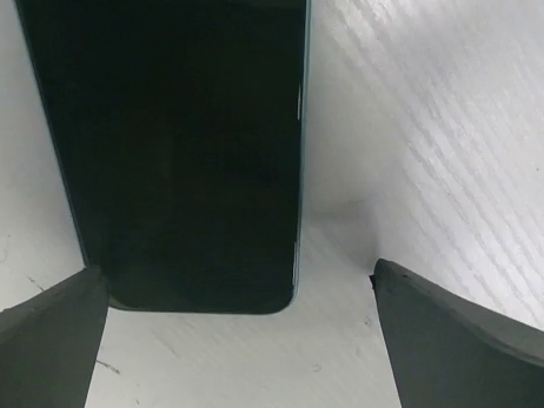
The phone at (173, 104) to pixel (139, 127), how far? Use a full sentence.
A string stretched from the phone at (173, 104) to pixel (139, 127) would measure 1.2 centimeters.
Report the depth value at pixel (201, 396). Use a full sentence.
Relative to the camera, pixel (201, 396) sits at a depth of 19.2 centimeters.
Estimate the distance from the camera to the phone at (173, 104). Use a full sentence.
The camera depth at the phone at (173, 104) is 12.1 centimeters.
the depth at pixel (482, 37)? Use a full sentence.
Pixel (482, 37) has a depth from the camera of 11.9 centimeters.
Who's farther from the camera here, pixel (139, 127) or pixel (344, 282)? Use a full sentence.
Out of pixel (139, 127) and pixel (344, 282), the one further from the camera is pixel (344, 282).
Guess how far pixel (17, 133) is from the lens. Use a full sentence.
The distance from the camera to pixel (17, 133) is 13.3 centimeters.
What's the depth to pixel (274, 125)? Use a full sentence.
Pixel (274, 125) sits 12.4 centimeters from the camera.
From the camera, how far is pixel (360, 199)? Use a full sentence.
The z-distance from the camera to pixel (360, 199) is 14.3 centimeters.
